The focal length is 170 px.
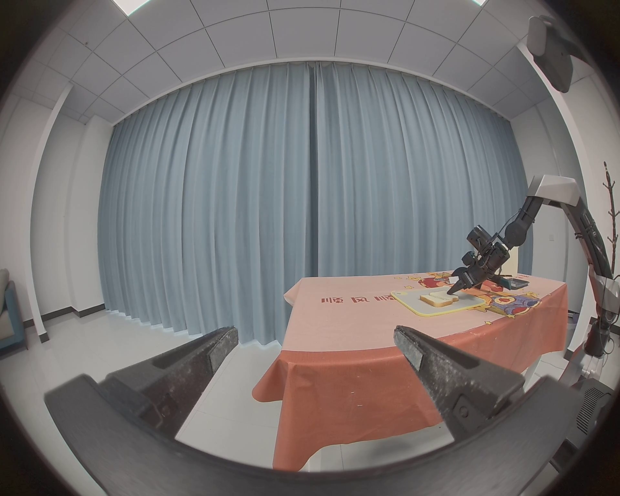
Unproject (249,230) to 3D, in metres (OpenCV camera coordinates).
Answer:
(-0.497, -0.140, 1.326)

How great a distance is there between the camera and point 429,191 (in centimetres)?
127.5

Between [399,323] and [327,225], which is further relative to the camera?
[327,225]

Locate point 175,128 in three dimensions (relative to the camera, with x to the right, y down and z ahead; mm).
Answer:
(-1422, -1264, 1234)

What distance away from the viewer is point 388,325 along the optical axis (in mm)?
326

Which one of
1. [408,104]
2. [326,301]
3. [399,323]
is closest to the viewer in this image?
[399,323]

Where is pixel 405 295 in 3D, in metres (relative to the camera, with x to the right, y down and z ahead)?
(0.308, 0.155, 0.493)

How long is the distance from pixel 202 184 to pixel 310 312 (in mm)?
1490

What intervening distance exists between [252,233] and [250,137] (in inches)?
33.76

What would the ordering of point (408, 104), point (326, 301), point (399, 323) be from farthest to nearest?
point (408, 104), point (326, 301), point (399, 323)

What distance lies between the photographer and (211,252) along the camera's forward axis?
1.312 m

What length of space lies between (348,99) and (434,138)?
3.050 ft

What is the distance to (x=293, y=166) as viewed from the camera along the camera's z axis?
1.275 m

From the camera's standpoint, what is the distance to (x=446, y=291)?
0.477 m

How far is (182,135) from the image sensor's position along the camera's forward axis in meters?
1.261

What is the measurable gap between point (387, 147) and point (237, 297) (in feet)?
5.954

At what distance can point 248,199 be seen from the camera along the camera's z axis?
131.1 centimetres

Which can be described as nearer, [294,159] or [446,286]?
[446,286]

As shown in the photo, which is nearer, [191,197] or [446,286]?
[446,286]

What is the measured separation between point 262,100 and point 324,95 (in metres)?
0.592

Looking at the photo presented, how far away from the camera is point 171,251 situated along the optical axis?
1.306 metres

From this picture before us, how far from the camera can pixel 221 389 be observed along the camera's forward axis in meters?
0.820

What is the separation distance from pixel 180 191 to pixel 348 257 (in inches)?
63.50
